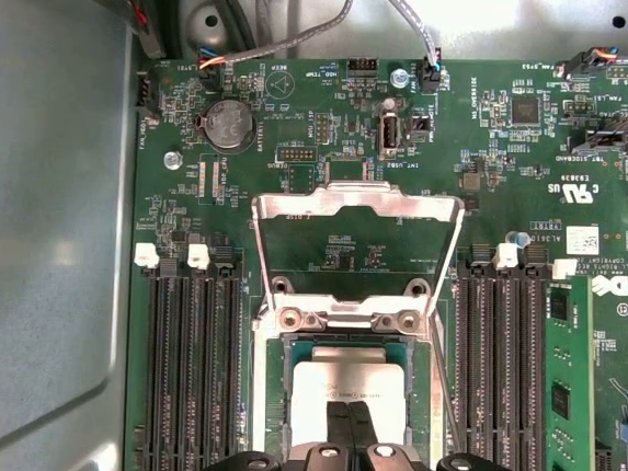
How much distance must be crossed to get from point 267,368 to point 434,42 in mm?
161

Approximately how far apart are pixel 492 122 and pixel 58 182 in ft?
0.54

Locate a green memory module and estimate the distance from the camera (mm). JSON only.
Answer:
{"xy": [568, 386], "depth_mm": 150}

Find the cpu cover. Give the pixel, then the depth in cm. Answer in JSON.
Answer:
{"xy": [351, 198], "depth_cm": 12.3}

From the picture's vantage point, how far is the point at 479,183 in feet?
0.58

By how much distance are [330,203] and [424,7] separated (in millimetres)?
129

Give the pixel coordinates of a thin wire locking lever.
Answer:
[444,387]

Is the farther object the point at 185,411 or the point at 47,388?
the point at 185,411

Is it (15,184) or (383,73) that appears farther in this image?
(383,73)

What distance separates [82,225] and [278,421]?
0.345 feet

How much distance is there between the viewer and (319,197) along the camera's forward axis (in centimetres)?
12.3

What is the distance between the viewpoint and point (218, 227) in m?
0.18

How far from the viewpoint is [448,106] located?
18.0cm

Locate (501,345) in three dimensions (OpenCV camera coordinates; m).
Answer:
(0.074, 0.043, 0.169)

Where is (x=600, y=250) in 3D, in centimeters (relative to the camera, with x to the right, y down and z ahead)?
(11.6, 0.6, 17.3)

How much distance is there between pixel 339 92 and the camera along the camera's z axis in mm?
182

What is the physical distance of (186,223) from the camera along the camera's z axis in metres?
0.18

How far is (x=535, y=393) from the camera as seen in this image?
166mm

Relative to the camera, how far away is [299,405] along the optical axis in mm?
166

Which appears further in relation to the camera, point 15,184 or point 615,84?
point 615,84
